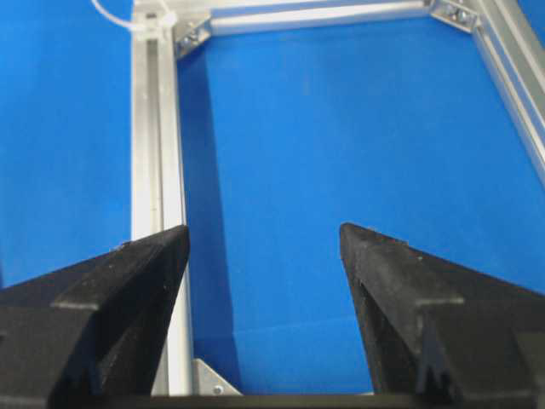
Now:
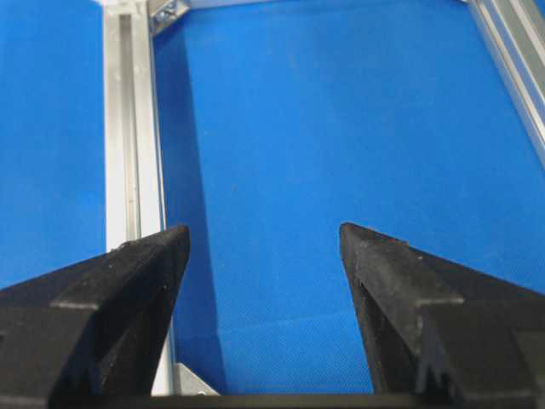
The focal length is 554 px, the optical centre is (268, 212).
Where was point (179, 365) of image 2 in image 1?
[197, 361]
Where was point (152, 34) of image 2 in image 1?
[176, 58]
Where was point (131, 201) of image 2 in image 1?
[155, 209]
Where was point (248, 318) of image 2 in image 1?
[262, 320]
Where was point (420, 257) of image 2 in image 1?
on the gripper
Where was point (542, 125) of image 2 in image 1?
[541, 145]
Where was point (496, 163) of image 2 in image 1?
[498, 180]
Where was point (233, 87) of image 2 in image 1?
[251, 107]
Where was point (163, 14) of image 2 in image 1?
[186, 40]
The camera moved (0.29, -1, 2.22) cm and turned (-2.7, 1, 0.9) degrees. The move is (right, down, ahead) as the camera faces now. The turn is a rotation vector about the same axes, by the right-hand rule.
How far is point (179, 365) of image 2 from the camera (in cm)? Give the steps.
In image 1: (197, 361)
Lens distortion: small
Corrected for the turn = (197, 361) rotated by (2.7, -1, -0.9) degrees = (190, 335)
Shift in y = 335 - 365 = -30 px
Pixels from centre = 335 - 212 = 123 px
Depth = (focal length · move down - pixels from centre · move ahead) / shift = (554 · (-1) - 123 · 2.22) / (-30) = (-554 - 273.06) / (-30) = -827.06 / (-30) = 27.6 cm
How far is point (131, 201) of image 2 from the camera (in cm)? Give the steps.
In image 1: (155, 209)
Lens distortion: small
Corrected for the turn = (155, 209) rotated by (2.7, -1, -0.9) degrees = (144, 185)
Shift in y = 185 - 201 = -16 px
Pixels from centre = 185 - 212 = -27 px
Depth = (focal length · move down - pixels from centre · move ahead) / shift = (554 · (-1) - (-27) · 2.22) / (-16) = (-554 - (-59.94)) / (-16) = -494.06 / (-16) = 30.9 cm
